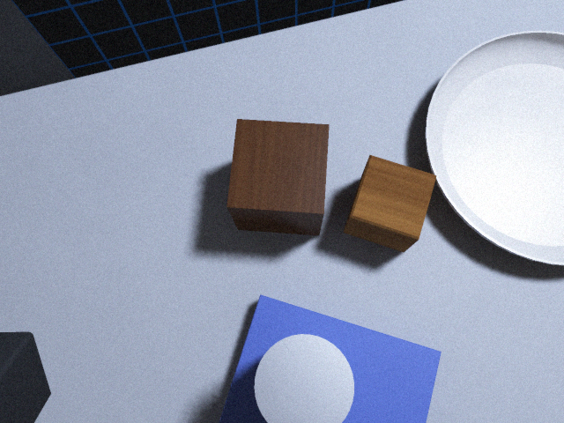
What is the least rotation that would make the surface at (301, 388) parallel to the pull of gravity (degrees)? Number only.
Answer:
90
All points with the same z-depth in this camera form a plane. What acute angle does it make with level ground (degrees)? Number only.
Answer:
16
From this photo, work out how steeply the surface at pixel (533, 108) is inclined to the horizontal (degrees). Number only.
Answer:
0
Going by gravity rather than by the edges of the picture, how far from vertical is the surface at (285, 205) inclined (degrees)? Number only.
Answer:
90
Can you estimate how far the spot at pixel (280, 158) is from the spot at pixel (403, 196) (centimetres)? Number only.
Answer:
7.3
